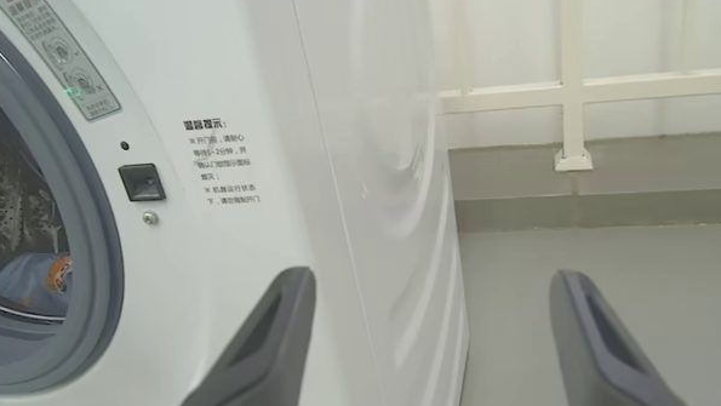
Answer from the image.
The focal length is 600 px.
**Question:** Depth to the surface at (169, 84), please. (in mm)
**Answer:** From the viewpoint of this photo, the surface at (169, 84) is 285 millimetres away.

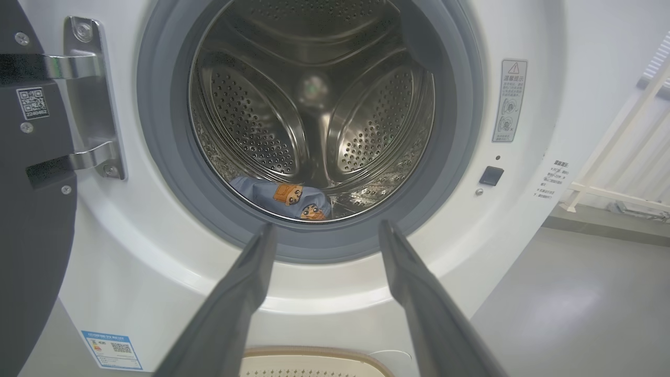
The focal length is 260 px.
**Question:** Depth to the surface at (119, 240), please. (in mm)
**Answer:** From the viewpoint of this photo, the surface at (119, 240) is 265 millimetres away.

